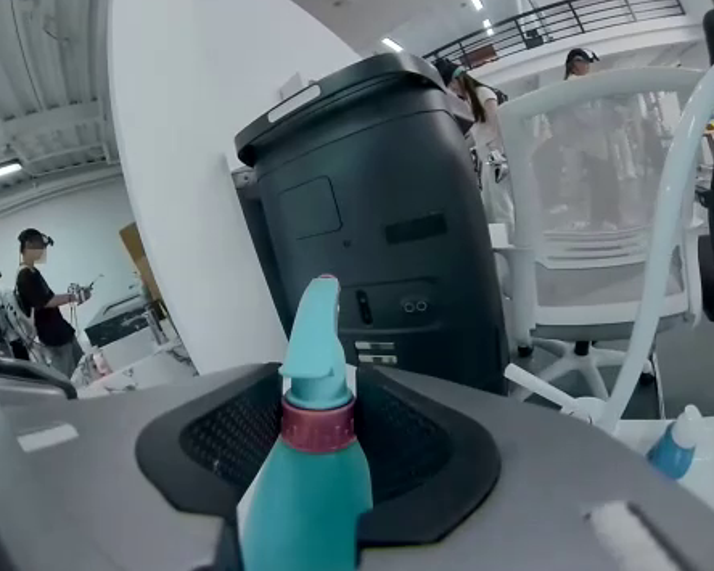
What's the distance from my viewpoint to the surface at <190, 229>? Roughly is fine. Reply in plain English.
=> From the viewpoint of this photo, the surface at <190, 229> is 449 mm away.
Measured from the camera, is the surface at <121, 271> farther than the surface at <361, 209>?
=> yes
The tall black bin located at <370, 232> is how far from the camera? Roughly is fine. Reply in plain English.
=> The tall black bin located at <370, 232> has a depth from the camera of 484 mm.
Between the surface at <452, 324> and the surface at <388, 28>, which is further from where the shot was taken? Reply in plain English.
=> When the surface at <388, 28> and the surface at <452, 324> are compared by camera distance, the farther is the surface at <388, 28>.
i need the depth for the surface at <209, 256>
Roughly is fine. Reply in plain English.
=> From the lens, the surface at <209, 256> is about 491 mm away.
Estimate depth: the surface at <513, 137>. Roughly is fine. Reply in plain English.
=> The depth of the surface at <513, 137> is 364 mm.
